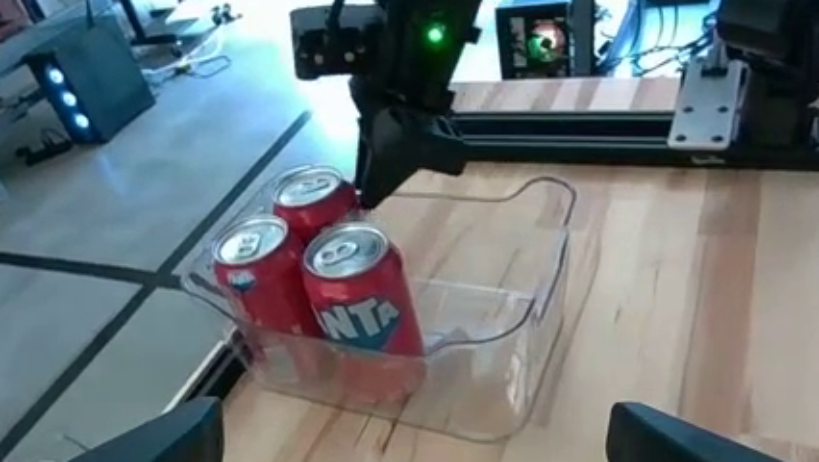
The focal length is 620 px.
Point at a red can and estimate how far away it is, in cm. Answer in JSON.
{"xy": [358, 289], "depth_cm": 37.9}
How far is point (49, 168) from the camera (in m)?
3.301
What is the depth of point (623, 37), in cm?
231.2
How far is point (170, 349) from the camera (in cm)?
195.9
